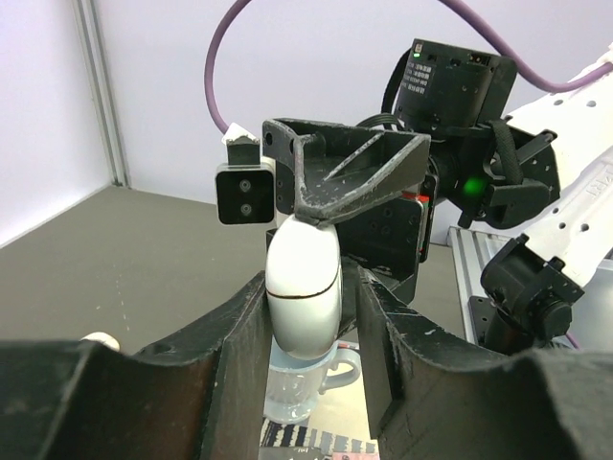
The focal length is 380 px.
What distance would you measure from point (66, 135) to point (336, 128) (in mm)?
706

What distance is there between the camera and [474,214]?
0.915 ft

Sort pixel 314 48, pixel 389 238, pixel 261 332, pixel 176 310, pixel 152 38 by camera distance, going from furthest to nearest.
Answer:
pixel 152 38
pixel 314 48
pixel 176 310
pixel 389 238
pixel 261 332

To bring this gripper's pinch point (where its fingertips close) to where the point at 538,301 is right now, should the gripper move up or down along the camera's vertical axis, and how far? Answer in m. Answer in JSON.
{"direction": "down", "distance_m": 0.052}

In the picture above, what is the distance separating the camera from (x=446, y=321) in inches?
20.30

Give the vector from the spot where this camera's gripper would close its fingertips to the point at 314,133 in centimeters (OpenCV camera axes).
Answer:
(0.1, -7.3, 5.7)

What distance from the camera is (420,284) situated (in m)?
0.585

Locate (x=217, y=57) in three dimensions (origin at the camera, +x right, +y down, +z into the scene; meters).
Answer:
(-0.170, -0.315, 0.676)

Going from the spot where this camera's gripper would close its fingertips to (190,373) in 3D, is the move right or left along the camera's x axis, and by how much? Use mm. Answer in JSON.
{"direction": "left", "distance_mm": 18}

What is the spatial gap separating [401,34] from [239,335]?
0.624 m

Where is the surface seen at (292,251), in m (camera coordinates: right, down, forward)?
(-0.006, 0.007, 0.118)

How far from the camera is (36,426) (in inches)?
1.21

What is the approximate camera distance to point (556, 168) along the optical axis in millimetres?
279

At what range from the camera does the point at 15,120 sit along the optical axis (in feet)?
1.972

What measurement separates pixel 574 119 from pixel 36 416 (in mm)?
351

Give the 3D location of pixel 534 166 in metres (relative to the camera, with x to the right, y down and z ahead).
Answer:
(0.164, -0.047, 0.273)

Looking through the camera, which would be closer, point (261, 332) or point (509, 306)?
point (261, 332)

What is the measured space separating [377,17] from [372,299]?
1.967ft

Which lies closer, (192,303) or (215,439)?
(215,439)

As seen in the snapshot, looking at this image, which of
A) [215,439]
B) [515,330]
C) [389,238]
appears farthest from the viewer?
[515,330]

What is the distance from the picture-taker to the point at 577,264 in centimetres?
36.4

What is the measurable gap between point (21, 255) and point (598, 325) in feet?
2.842

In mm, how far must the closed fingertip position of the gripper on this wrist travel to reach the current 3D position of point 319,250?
34

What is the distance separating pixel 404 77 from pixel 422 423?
24.2 centimetres

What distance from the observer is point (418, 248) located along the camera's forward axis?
19.3cm

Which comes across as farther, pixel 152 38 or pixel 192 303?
pixel 152 38

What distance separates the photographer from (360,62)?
62.3 cm
